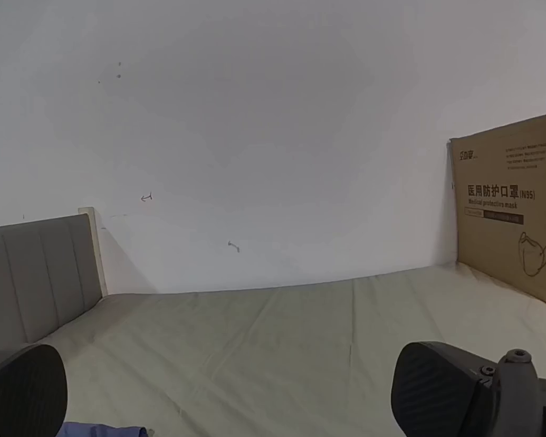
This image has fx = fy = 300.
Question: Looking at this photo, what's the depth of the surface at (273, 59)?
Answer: Maybe 1.066 meters.

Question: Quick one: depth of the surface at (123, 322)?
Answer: It's 0.841 meters away.

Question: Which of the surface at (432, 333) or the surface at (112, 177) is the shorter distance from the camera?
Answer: Going with the surface at (432, 333).

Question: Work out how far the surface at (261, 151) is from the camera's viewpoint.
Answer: Close to 1.104 meters.

